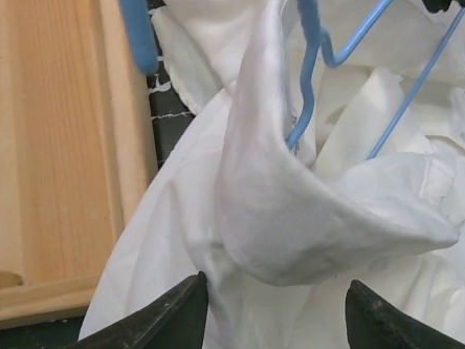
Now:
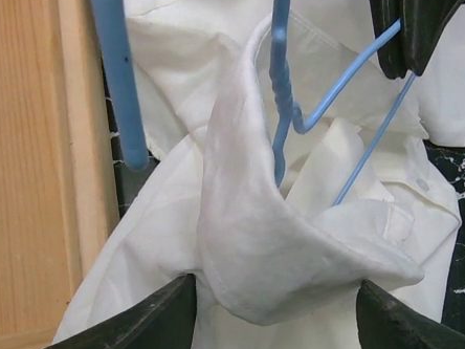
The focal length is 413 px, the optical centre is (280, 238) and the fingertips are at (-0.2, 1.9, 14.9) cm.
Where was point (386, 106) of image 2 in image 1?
[429, 51]
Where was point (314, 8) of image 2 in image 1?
out of view
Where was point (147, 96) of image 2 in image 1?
[183, 50]
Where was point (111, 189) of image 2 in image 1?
[150, 143]
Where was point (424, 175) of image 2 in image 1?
out of view
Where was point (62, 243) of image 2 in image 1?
[104, 197]
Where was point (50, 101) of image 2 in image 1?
[90, 57]
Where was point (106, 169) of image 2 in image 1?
[144, 123]
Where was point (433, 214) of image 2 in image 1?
out of view
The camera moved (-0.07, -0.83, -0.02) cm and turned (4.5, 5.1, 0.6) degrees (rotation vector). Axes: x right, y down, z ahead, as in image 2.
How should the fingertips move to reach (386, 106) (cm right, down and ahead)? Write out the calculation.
Match in image 1: (429, 51)
Lens distortion: small, but the point shifts too little to triangulate reliably
Depth by eye ≈ 26.6 cm
Right of the camera = (x - centre x) × depth / focal length = (386 - 280) × 26.6 / 413 = 6.8 cm
Down from the camera = (y - centre y) × depth / focal length = (106 - 238) × 26.6 / 413 = -8.5 cm
From the fingertips = (right, down, depth) - fingertips = (6.8, -8.5, 26.6) - (-0.2, 1.9, 14.9) = (7.0, -10.4, 11.7) cm
Between the fingers? no
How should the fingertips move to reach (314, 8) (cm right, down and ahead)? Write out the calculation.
Match in image 1: out of view, so can't triangulate
Depth by eye ≈ 26.8 cm
Right of the camera ≈ 2.3 cm
Down from the camera ≈ -15.1 cm
From the fingertips = (right, down, depth) - fingertips = (2.3, -15.1, 26.8) - (-0.2, 1.9, 14.9) = (2.5, -17.0, 11.9) cm
Between the fingers? no
